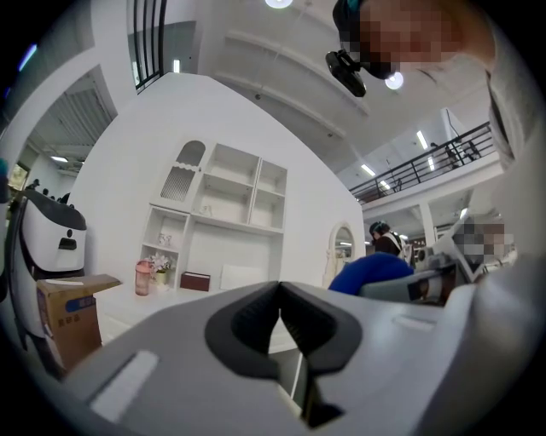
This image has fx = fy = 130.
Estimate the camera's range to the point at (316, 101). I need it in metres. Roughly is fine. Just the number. 3.7
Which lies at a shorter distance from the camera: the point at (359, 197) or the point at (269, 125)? point at (269, 125)
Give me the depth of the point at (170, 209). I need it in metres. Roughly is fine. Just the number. 0.7
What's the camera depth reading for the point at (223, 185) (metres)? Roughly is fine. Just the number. 1.0
